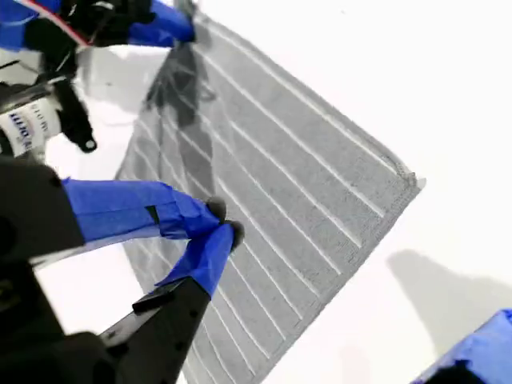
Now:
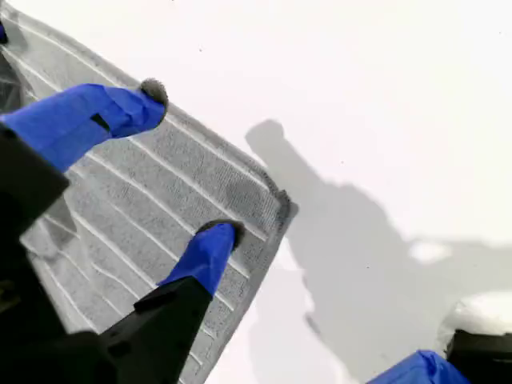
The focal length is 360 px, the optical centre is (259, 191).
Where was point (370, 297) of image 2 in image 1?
[483, 269]
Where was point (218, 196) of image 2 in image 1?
[346, 175]
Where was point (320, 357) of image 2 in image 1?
[424, 321]
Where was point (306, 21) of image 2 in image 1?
[456, 28]
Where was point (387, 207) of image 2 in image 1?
out of view
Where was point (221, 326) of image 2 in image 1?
[328, 288]
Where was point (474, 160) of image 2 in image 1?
out of view
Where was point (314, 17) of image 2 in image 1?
[464, 25]
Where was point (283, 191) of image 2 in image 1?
[412, 173]
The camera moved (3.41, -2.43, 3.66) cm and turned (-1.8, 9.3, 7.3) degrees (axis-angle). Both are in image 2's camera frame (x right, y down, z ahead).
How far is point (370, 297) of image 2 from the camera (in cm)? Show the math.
In image 1: (483, 269)
Lens distortion: small
Corrected for the turn = (483, 269) rotated by (1.8, -9.3, -7.3) degrees = (415, 228)
Disparity in y = 228 - 297 = -69 px
Pixels from centre = 228 - 191 = 37 px
Depth = (focal length * move down - pixels from centre * move ahead) / disparity = (360 * (-2.43) - 37 * 3.66) / (-69) = (-874.8 - 135.42) / (-69) = -1010.22 / (-69) = 14.6 cm
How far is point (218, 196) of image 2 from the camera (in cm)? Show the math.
In image 1: (346, 175)
Lens distortion: small
Corrected for the turn = (346, 175) rotated by (1.8, -9.3, -7.3) degrees = (283, 157)
Disparity in x = 283 - 218 = 65 px
Pixels from centre = 283 - 259 = 24 px
Depth = (focal length * move right - pixels from centre * move ahead) / disparity = (360 * 3.41 - 24 * 3.66) / 65 = (1227.6 - 87.84) / 65 = 1139.76 / 65 = 17.5 cm
